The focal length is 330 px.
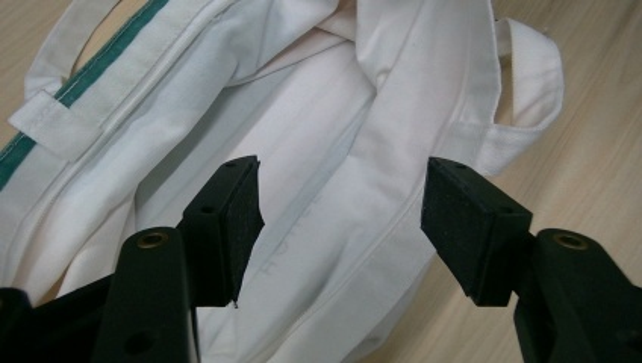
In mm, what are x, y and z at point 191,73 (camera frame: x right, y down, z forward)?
(-78, -66, 199)

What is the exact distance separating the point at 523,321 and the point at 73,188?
0.220 m

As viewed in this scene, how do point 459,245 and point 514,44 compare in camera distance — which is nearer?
point 459,245

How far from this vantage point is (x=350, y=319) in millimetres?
149

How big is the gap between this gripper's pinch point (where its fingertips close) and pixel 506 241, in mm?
50

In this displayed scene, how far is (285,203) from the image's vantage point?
21.2 centimetres

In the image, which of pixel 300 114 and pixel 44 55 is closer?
pixel 300 114

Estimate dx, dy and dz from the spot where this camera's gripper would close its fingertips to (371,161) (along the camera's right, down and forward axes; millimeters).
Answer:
(20, -14, 82)

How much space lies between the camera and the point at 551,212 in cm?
19.1

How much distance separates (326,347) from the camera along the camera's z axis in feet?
0.479

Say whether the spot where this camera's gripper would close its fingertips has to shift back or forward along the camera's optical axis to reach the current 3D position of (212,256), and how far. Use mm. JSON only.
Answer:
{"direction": "back", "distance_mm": 34}

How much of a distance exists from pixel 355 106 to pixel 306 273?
4.68 inches

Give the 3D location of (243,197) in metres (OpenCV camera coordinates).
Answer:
(-0.022, 0.004, 0.092)

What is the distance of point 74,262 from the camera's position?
0.177m

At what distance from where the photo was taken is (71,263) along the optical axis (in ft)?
0.584

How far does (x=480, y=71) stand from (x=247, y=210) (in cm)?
13.2

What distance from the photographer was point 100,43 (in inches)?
11.48

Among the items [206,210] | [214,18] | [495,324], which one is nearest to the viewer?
[206,210]

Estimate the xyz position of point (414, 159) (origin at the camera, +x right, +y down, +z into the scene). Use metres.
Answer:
(0.052, -0.012, 0.182)

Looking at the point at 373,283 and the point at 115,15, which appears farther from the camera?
the point at 115,15

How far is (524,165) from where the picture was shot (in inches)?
7.98

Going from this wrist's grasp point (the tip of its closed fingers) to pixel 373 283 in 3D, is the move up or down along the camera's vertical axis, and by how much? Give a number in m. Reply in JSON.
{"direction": "down", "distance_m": 0.046}

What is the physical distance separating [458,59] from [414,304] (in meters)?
0.139

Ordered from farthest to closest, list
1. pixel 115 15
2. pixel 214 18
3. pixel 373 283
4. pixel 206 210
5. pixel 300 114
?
pixel 115 15, pixel 300 114, pixel 214 18, pixel 373 283, pixel 206 210

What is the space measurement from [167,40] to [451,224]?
187mm

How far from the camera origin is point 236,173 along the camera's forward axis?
0.097 metres

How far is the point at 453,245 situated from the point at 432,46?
0.141 m
